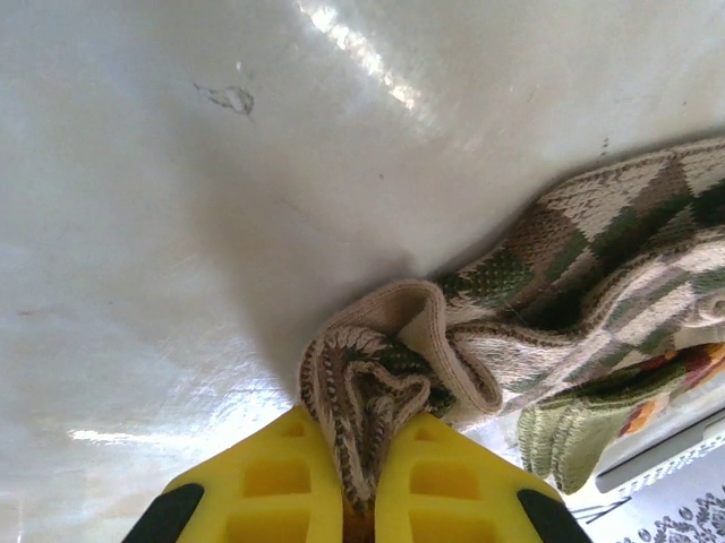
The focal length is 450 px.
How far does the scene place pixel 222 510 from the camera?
5.8 cm

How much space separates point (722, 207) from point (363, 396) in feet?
0.309

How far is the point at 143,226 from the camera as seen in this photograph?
0.064 meters

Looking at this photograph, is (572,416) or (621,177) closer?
(621,177)

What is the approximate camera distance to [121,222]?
0.206ft

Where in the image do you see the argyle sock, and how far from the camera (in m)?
(544, 283), 0.098 m

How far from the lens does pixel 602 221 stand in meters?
0.093

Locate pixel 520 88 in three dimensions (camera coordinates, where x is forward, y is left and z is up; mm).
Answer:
(71, -27, 30)

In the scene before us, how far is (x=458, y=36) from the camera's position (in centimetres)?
6.1

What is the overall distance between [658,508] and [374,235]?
698mm

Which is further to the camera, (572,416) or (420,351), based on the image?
(572,416)

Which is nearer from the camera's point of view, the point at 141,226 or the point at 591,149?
the point at 141,226

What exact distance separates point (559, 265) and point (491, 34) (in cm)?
5.2

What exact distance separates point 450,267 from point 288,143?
0.049 meters

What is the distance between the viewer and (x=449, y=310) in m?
0.092

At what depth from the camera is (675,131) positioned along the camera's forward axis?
93 millimetres

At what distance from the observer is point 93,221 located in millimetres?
61

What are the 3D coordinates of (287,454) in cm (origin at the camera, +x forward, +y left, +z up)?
(7.3, 1.1, -2.9)
